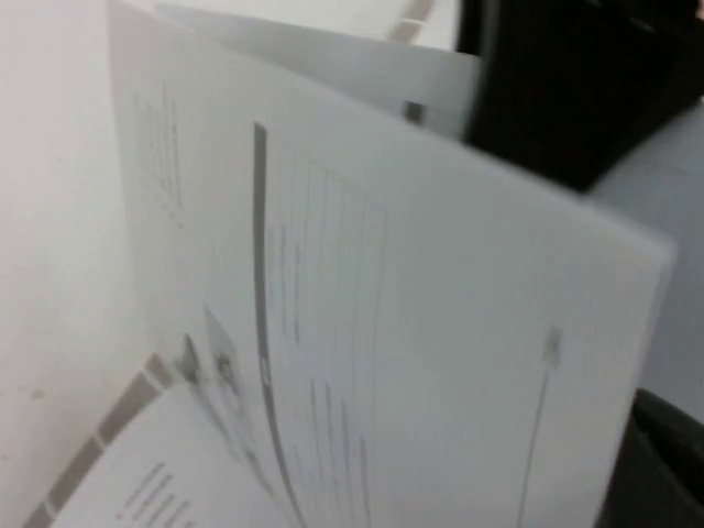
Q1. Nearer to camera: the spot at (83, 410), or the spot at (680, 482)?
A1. spot at (680, 482)

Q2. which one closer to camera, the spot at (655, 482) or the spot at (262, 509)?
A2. spot at (655, 482)

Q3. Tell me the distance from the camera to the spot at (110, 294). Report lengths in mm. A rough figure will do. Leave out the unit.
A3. 379

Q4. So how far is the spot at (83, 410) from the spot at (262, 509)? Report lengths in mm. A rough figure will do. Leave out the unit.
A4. 146

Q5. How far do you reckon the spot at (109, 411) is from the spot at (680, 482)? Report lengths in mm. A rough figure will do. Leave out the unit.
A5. 380

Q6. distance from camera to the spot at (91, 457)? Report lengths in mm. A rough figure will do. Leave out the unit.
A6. 413

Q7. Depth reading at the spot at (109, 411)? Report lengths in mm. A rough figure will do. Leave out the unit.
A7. 409

